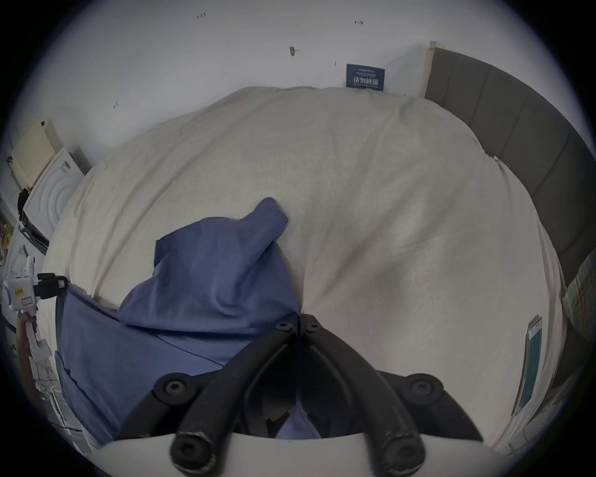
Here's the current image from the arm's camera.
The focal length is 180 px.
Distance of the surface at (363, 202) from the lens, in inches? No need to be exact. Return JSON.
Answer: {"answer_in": 7}
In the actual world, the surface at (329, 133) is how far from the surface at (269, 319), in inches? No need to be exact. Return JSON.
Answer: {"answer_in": 12}
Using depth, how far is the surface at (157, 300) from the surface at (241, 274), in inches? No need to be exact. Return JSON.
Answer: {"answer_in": 4}
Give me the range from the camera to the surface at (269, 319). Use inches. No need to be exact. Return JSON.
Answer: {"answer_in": 5}
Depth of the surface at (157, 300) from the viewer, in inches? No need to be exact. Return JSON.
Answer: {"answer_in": 5}
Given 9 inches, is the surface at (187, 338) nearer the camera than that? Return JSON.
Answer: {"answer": true}
